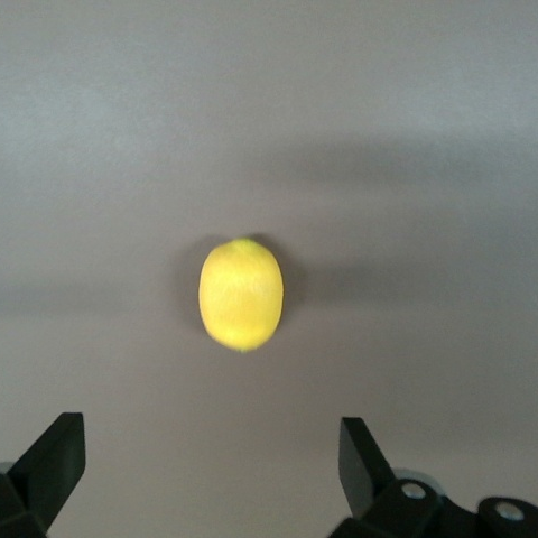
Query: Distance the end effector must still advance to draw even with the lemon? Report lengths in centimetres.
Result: Approx. 13.4 centimetres
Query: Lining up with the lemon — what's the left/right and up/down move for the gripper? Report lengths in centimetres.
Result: Right 1.0 centimetres, up 4.4 centimetres
